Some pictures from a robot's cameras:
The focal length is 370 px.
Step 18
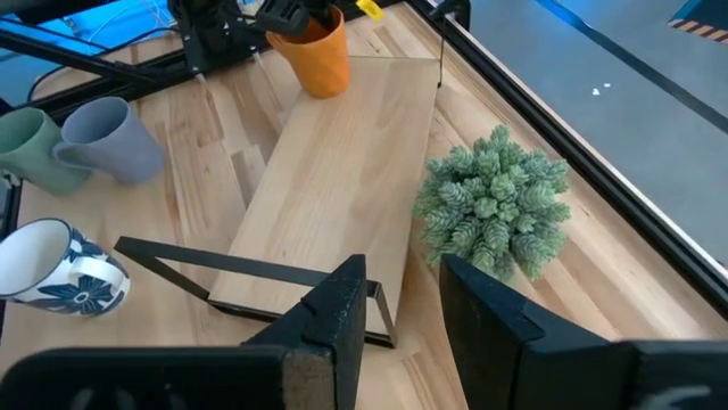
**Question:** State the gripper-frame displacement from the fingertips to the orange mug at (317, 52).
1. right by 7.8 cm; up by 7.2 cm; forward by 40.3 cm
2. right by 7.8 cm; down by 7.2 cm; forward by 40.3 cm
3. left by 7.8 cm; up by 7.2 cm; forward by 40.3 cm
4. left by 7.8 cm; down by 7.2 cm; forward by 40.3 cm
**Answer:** 3

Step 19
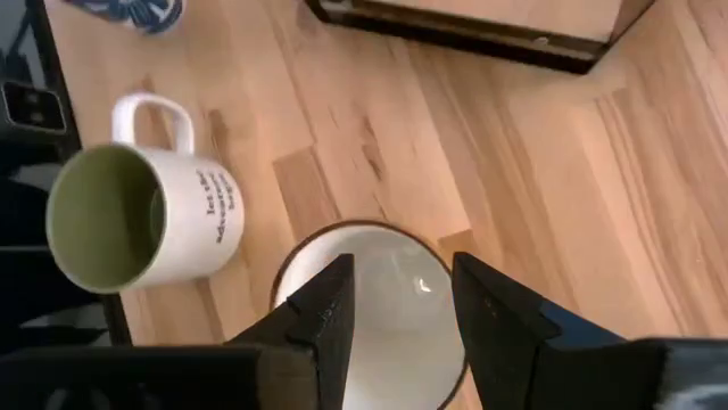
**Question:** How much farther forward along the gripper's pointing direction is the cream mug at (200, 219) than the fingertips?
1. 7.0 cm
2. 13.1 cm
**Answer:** 2

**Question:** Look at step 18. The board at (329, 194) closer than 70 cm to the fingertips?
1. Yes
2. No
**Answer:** 1

